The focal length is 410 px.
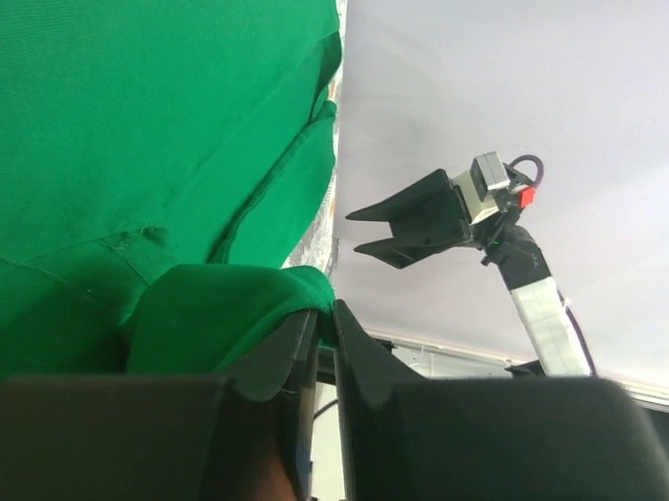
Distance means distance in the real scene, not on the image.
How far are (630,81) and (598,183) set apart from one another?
16.3cm

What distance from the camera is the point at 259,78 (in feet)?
0.891

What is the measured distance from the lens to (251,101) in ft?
0.872

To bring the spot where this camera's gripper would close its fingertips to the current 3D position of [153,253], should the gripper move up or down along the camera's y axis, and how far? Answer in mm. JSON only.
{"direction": "up", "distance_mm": 19}

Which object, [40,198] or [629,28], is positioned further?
[629,28]

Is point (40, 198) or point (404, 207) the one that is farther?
point (404, 207)

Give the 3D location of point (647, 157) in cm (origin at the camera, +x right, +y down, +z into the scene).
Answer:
(50.5, -15.3, 63.7)

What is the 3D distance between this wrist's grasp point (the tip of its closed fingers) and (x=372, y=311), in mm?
872

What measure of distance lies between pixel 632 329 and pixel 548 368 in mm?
443

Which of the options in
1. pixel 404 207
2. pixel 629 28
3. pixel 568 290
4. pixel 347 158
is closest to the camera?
pixel 404 207

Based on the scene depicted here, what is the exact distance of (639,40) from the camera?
0.550 metres

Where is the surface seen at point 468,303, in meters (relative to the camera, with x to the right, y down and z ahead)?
(0.315, 0.108, 0.905)

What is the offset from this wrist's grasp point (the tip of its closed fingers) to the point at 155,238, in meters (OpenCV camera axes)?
(-0.070, -0.025, 0.022)

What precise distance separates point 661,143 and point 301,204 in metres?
0.584

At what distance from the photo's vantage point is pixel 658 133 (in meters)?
0.612

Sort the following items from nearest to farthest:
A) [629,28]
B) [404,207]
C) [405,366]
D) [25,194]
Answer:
[405,366]
[25,194]
[404,207]
[629,28]

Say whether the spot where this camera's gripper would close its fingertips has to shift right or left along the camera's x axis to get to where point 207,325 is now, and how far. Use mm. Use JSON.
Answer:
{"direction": "left", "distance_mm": 37}

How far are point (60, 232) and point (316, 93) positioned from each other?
0.373 meters

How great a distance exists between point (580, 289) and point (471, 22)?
0.565 m

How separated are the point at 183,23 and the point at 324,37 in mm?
267

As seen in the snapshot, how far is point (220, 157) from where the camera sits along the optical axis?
0.244 meters

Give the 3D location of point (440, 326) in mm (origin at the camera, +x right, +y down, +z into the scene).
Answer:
(270, 170, 969)

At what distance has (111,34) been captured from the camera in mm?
139

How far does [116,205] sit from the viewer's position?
0.499ft

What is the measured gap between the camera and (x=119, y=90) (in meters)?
0.147

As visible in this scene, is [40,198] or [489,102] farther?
[489,102]

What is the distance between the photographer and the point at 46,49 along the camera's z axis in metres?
0.115
